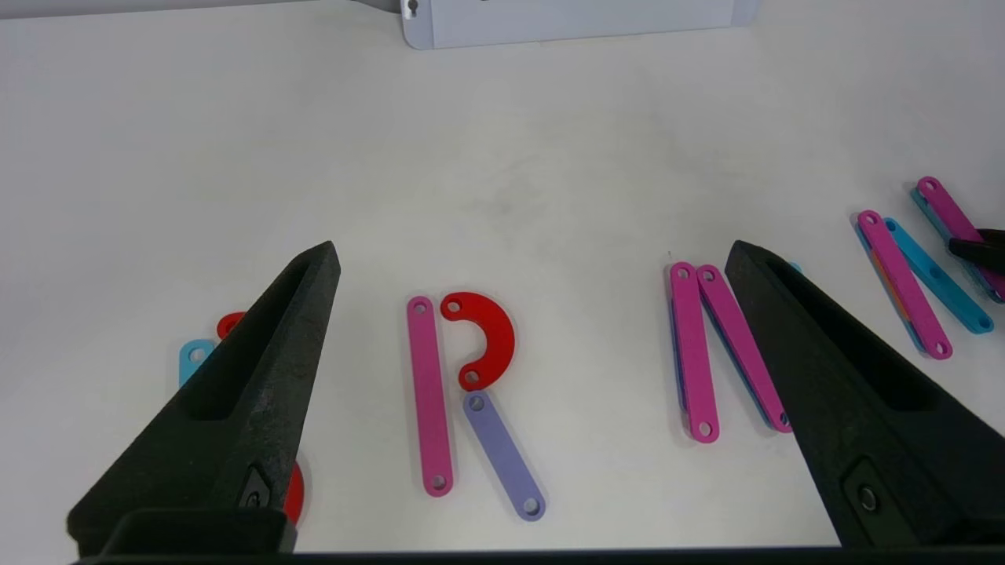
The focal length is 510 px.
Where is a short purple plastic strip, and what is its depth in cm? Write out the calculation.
Position in the image: (521, 489)
Endpoints: (471, 392), (537, 519)
Span in the image = √((537 − 471)² + (519 − 392)²) = 143 px
Physical span ≈ 8.7 cm
Depth = focal length × physical span / span in the image = 510 × 8.7 / 143 = 31.0 cm
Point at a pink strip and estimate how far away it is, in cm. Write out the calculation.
Position in the image: (427, 375)
Endpoints: (420, 296), (439, 496)
Span in the image = √((439 − 420)² + (496 − 296)²) = 201 px
Physical span ≈ 12.9 cm
Depth = focal length × physical span / span in the image = 510 × 12.9 / 201 = 32.7 cm
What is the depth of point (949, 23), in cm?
55.7
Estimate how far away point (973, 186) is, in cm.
46.6
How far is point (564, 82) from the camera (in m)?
0.455
